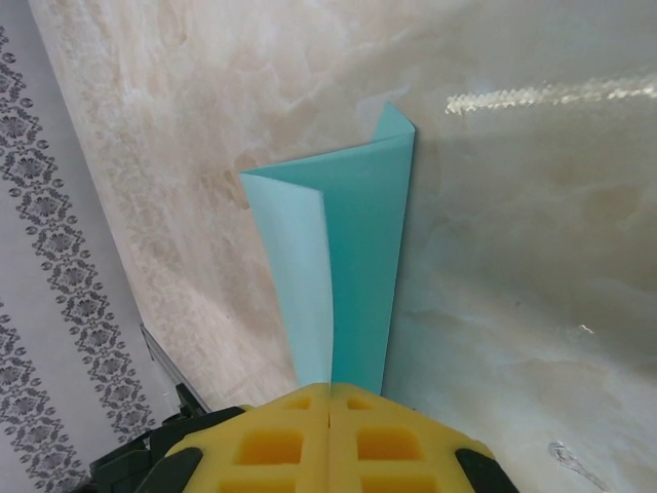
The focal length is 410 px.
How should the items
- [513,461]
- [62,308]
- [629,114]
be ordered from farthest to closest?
[62,308], [513,461], [629,114]

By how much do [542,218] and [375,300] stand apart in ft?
0.180

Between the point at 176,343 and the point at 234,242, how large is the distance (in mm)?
316

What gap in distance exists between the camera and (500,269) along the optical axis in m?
0.098

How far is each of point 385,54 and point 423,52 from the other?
1.2cm

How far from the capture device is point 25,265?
60.4 centimetres

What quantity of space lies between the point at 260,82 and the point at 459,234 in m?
0.098

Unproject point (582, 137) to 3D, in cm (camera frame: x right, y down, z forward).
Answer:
(4.7, -2.1, 7.4)

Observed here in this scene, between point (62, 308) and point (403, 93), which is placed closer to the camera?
point (403, 93)

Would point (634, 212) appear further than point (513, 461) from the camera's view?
No

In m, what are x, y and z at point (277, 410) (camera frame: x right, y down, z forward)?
(-0.010, 0.030, 0.076)

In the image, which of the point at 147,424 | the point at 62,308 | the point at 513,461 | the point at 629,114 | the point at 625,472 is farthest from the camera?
the point at 147,424

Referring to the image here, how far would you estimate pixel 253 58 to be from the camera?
15.1cm

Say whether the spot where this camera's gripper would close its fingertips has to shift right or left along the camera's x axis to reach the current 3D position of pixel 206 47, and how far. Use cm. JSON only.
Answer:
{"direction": "left", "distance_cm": 5.4}

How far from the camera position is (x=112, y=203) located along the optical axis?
0.521m

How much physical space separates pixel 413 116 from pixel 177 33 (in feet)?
0.499

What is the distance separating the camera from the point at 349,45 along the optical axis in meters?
0.111

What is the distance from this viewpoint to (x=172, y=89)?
22.5 cm

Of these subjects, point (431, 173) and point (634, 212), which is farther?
point (431, 173)

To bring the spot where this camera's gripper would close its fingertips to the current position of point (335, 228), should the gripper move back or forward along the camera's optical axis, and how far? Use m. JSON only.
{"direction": "forward", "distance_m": 0.018}

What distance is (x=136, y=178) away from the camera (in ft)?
1.199

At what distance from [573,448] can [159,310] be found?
1.597 ft

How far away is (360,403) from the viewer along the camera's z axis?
8.0 centimetres

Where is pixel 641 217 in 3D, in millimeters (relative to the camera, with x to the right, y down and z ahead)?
(56, -6, 71)

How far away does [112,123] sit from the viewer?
369 millimetres

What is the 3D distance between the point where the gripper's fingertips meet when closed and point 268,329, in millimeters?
144

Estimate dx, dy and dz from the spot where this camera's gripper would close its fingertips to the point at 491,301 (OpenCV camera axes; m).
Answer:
(0.041, -0.022, 0.010)
